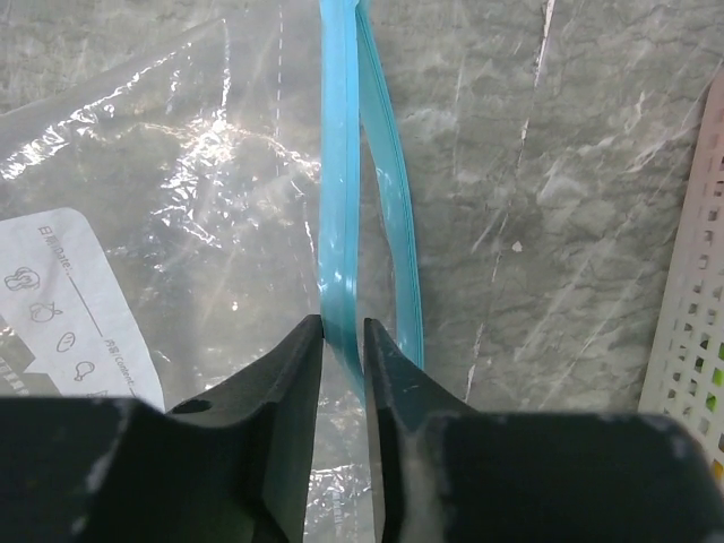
What's the range from the camera to the spot at pixel (629, 165) in cm? Number only.
=> 21.6
Along the viewing direction, how far away is the spot at pixel (43, 369) in cm? Number only.
=> 21.5
What's the straight distance from the spot at pixel (427, 46) over to the spot at pixel (629, 165) in cm? Number only.
=> 11.5
Depth to the spot at pixel (151, 396), please. (Unit: cm) Number only.
=> 22.1
Give the depth of the spot at pixel (22, 268) relative to the camera. (Unit: cm) Number only.
=> 20.7
